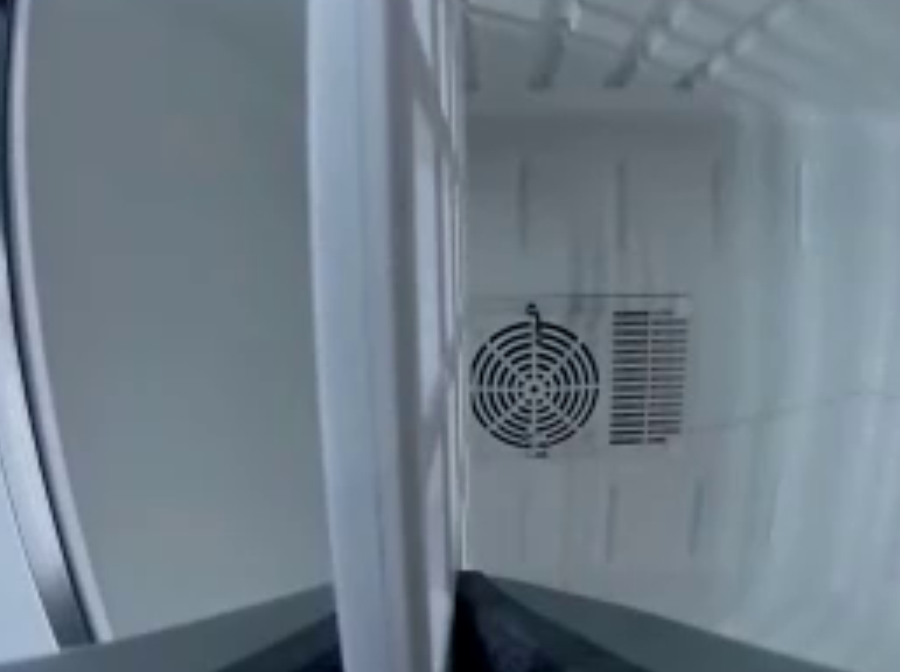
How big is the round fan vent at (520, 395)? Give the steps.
True span ~ 8.3 cm
Edge pixels: (486, 430), (580, 336)
Span in the image = sqrt((580 - 486)**2 + (430 - 336)**2) = 133 px
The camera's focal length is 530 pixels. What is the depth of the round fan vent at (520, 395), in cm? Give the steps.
Distance from the camera = focal length * true span / span in the image = 530 * 8.3 / 133 = 33.1 cm
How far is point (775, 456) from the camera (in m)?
0.326
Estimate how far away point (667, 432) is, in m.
0.328
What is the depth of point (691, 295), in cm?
31.5
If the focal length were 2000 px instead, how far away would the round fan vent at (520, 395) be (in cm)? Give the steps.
Distance from the camera = focal length * true span / span in the image = 2000 * 8.3 / 133 = 124.8 cm
